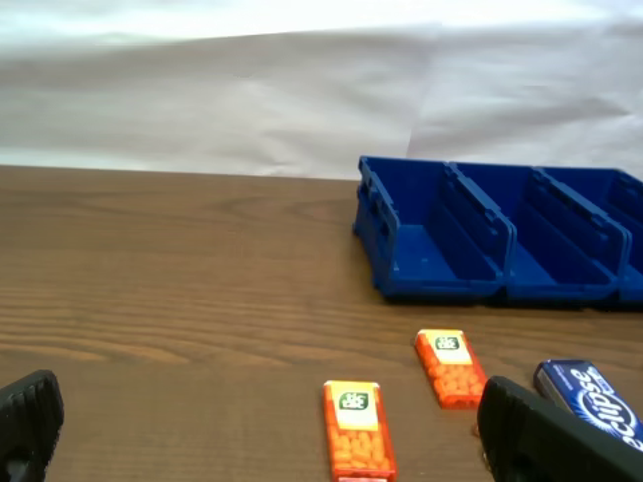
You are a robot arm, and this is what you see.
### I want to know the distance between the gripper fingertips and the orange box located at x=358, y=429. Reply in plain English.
20.3 cm from the fingertips.

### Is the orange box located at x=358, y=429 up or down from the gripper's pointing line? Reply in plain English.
The gripper should go down.

